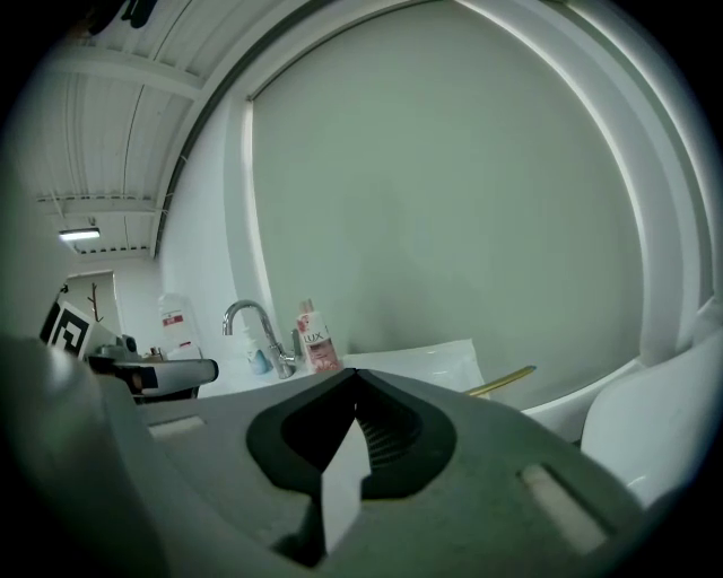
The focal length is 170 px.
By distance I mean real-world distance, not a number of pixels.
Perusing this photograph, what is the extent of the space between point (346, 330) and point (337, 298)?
11.5 cm

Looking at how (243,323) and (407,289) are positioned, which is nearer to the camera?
(407,289)

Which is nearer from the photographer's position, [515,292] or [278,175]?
[515,292]

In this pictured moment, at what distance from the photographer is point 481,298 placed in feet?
1.303

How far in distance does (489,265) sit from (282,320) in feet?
2.597

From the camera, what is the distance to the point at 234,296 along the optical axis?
62.2cm

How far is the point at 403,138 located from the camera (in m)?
0.417

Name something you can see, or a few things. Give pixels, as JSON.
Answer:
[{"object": "squeegee", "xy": [506, 382]}]

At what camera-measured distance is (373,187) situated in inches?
18.96

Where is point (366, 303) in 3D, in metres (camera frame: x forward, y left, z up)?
(0.539, -0.018, -0.046)

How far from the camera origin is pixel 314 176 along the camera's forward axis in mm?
564

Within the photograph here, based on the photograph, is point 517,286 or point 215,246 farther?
point 215,246

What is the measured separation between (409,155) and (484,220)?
28.6 centimetres

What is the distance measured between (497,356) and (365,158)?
2.386ft

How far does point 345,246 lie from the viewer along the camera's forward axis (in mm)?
547

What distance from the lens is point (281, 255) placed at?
67.6cm

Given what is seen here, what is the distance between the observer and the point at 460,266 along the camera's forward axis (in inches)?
16.25

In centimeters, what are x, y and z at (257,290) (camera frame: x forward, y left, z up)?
(72.1, 48.1, -1.0)
